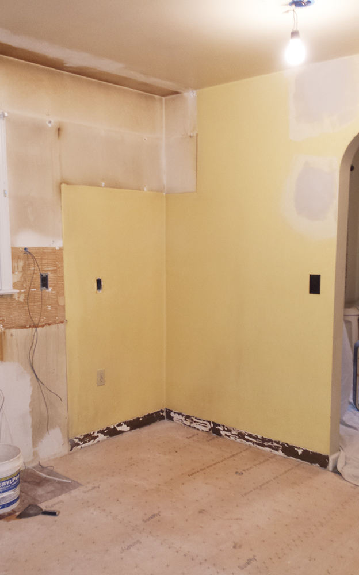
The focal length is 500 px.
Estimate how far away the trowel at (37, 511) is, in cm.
269.7
